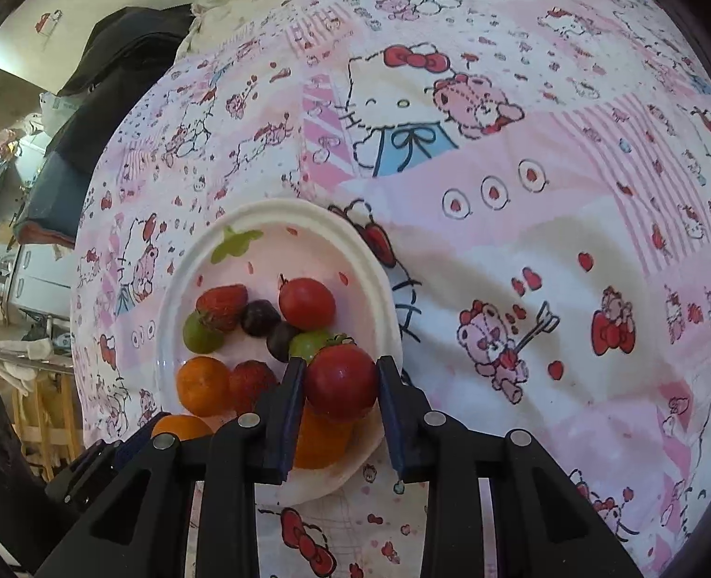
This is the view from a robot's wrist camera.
[request] From this vantage point, how far off is the spot at (x=578, y=278)?
(A) 10.1 centimeters
(B) 14.8 centimeters
[reply] A
[request] Which one's further back, the spot at (x=377, y=517) or the spot at (x=383, y=75)?
(A) the spot at (x=383, y=75)
(B) the spot at (x=377, y=517)
[reply] A
[request] In this picture, how far from the camera is the spot at (x=396, y=133)?
(A) 15.9 centimeters
(B) 24.2 centimeters
(C) 10.4 centimeters
(D) 6.8 centimeters
[reply] A
[request] I'm wondering how far the spot at (x=396, y=133) is from the spot at (x=351, y=485).
(A) 10.8 centimeters
(B) 20.8 centimeters
(C) 5.6 centimeters
[reply] B
[request] How far off is the spot at (x=351, y=485) from whoever took this picture?
(A) 13.6 centimeters
(B) 7.8 centimeters
[reply] A
